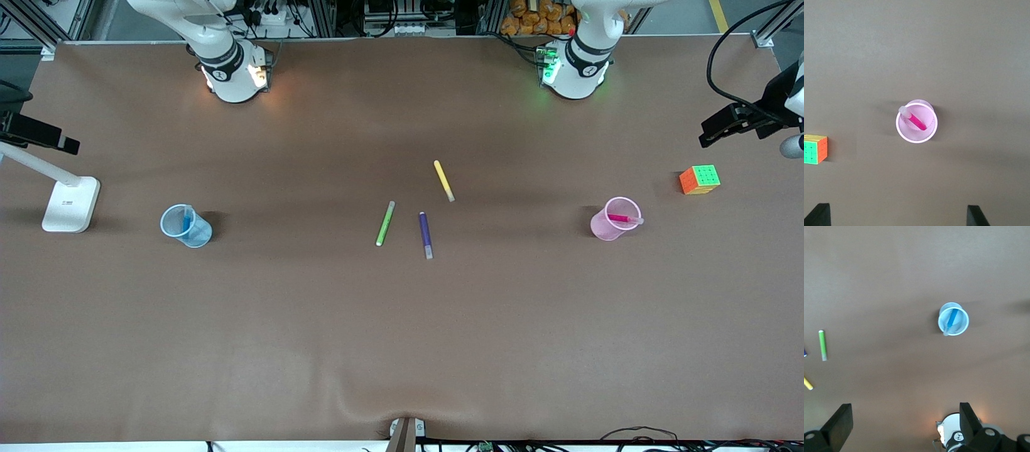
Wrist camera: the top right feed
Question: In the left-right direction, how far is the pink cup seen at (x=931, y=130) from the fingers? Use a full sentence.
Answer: Centering the tool tip on the pink cup seen at (x=931, y=130) calls for a sideways translation of 5.0 centimeters to the right.

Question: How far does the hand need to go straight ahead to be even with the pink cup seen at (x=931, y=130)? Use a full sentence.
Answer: Depth-wise, along the approach, the pink cup seen at (x=931, y=130) lies in front of the fingers by 36.9 centimeters.

